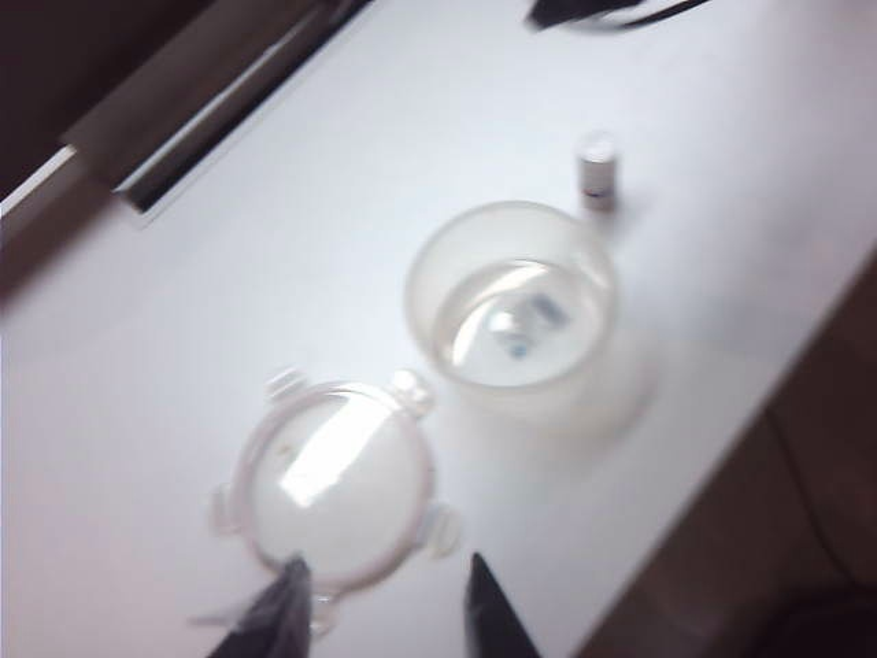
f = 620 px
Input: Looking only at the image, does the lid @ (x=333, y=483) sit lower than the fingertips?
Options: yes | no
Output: no
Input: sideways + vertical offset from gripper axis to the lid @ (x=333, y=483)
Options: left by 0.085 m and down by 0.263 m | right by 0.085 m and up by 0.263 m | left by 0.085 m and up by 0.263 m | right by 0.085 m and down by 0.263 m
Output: left by 0.085 m and down by 0.263 m
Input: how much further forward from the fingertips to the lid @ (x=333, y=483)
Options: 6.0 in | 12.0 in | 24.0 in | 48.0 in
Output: 12.0 in
